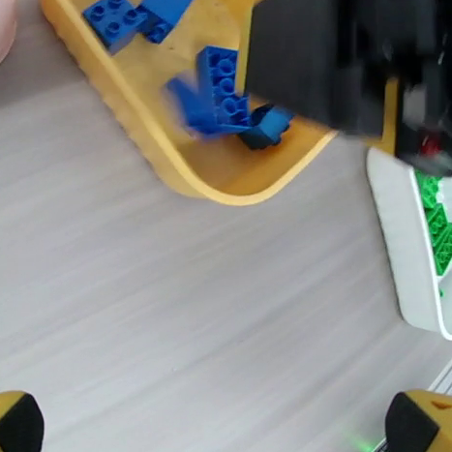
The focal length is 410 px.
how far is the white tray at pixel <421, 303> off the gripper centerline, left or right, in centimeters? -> Estimate: 22 centimeters to the right.
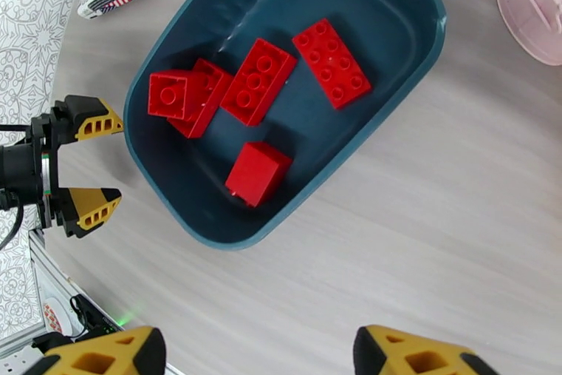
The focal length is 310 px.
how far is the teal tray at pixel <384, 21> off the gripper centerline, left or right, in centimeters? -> Estimate: 9 centimeters to the right.
